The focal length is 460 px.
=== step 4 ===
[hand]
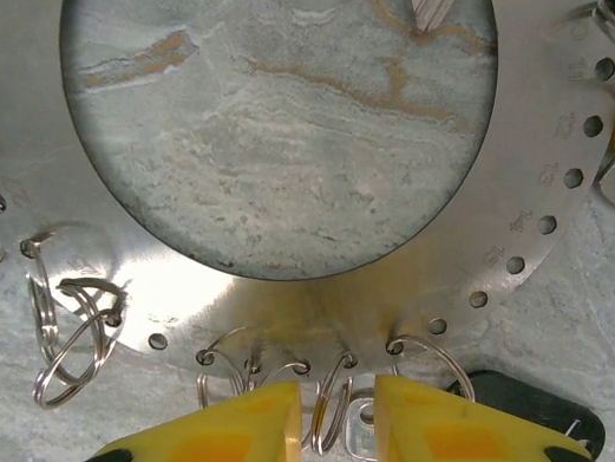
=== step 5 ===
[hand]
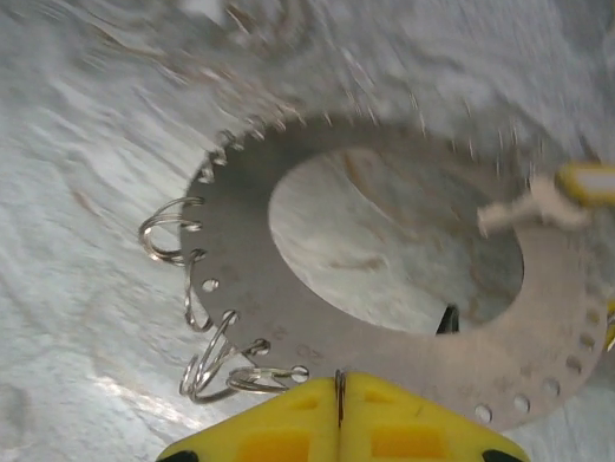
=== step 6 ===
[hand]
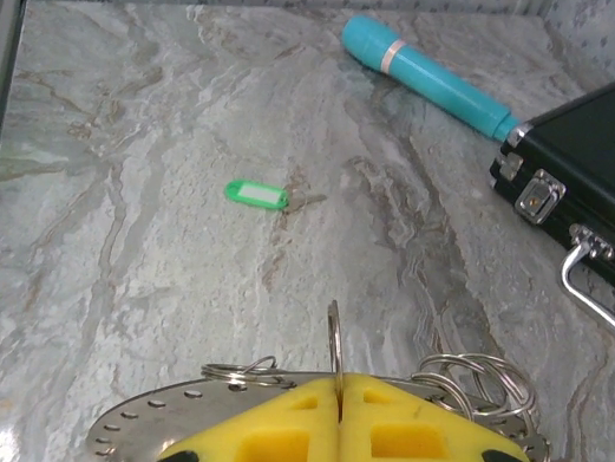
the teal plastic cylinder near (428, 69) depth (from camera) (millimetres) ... 460
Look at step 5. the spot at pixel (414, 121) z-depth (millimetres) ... 207
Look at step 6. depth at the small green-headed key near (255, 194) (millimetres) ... 351
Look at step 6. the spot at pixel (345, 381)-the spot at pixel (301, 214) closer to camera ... spot at pixel (345, 381)
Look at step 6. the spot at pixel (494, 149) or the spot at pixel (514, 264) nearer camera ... spot at pixel (514, 264)
